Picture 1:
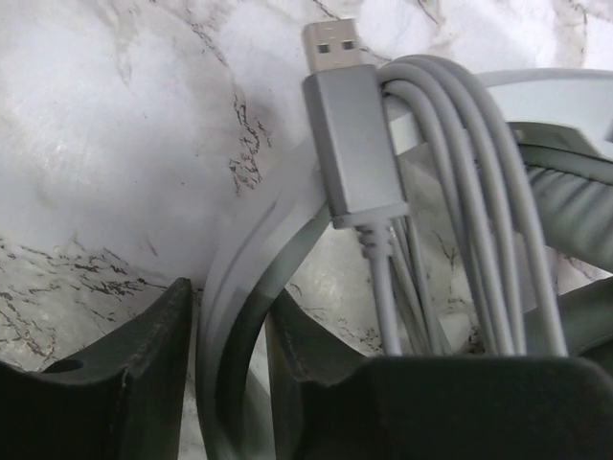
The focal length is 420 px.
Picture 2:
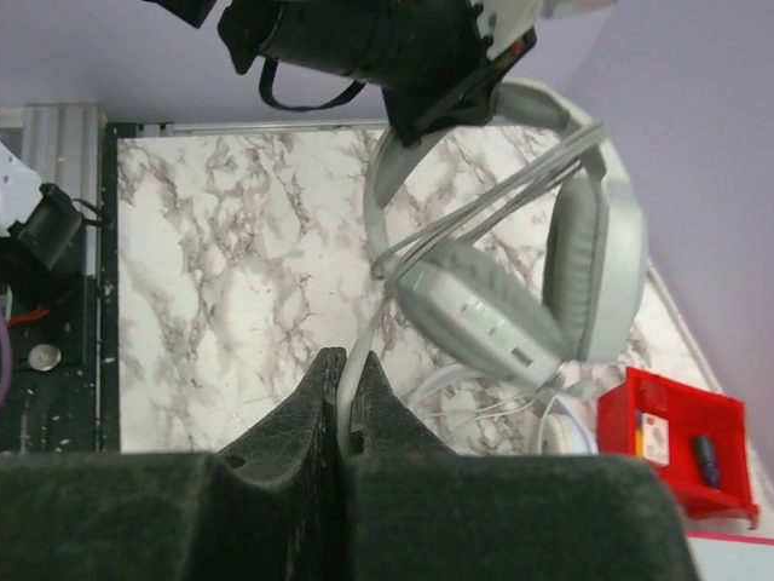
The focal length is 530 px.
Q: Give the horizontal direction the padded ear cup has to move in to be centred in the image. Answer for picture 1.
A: Left.
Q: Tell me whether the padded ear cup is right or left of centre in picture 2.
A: Right.
